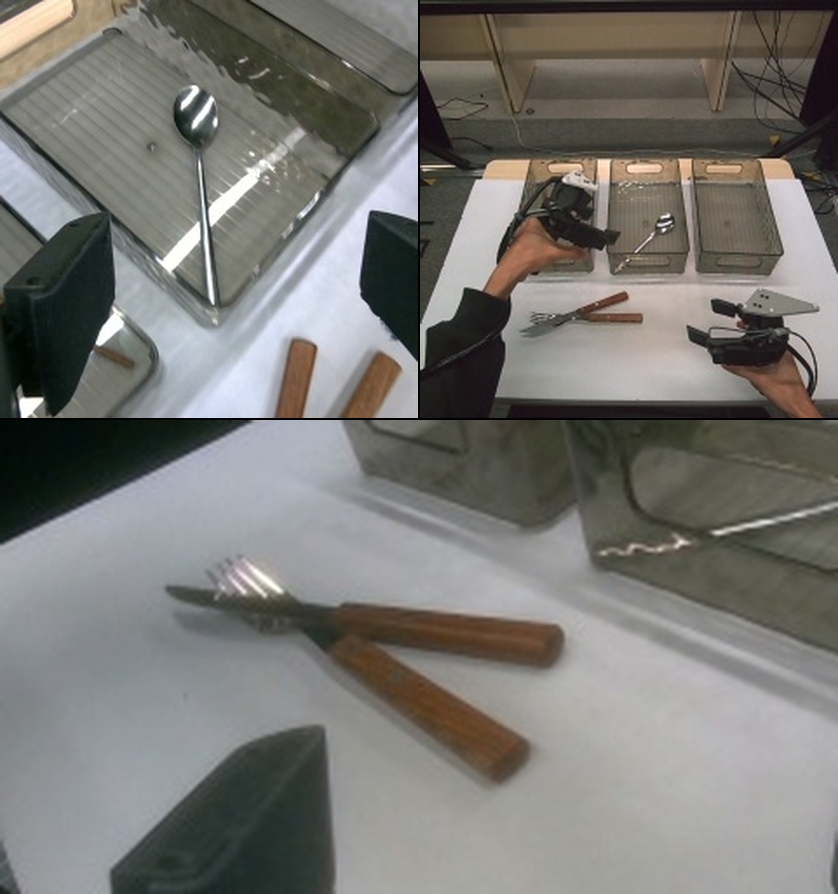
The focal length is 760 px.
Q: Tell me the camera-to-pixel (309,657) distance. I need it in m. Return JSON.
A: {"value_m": 0.317}
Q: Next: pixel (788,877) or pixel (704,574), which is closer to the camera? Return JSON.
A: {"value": "pixel (788,877)"}
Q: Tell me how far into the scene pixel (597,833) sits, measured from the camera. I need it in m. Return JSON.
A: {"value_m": 0.205}
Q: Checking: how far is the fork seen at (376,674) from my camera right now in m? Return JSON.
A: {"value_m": 0.274}
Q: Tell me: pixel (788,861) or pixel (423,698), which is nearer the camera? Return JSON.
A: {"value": "pixel (788,861)"}
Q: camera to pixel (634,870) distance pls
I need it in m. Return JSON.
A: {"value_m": 0.192}
